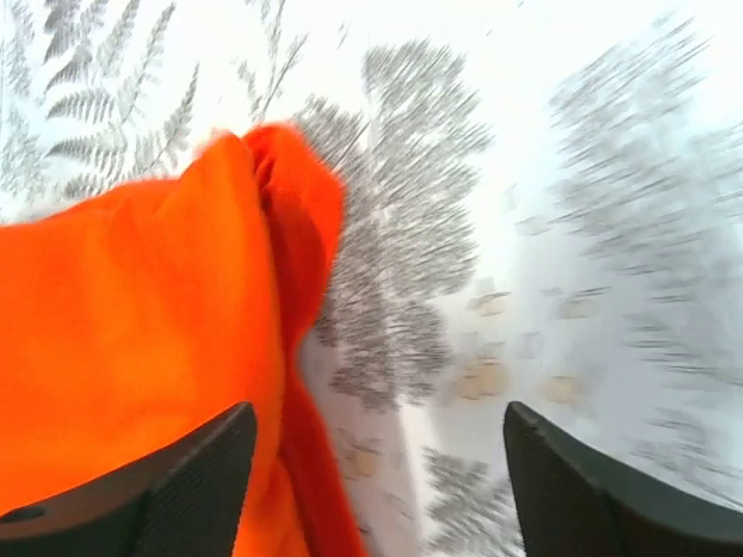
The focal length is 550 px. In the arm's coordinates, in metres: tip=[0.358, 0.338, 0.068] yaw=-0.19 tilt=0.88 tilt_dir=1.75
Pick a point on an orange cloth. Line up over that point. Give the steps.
Orange cloth: pixel (156, 305)
Spot straight below the gripper: (438, 387)
Error right in the picture ~ -0.103 m
Error up in the picture ~ 0.029 m
Picture right, in the arm's axes = (cos(yaw), sin(yaw)) = (cos(-0.19), sin(-0.19)) = (0.982, -0.189)
Picture up, in the arm's axes = (-sin(yaw), cos(yaw)) = (0.189, 0.982)
Move = error right * picture right + error up * picture up = -0.103 * (0.982, -0.189) + 0.029 * (0.189, 0.982) = (-0.096, 0.048) m
Target = tip + move = (0.358, 0.338) + (-0.096, 0.048) = (0.262, 0.386) m
Distance to move = sqrt((-0.096)**2 + 0.048**2) = 0.107 m
Lined up to begin with (within 0.02 m)? 0.107 >= 0.02, so no
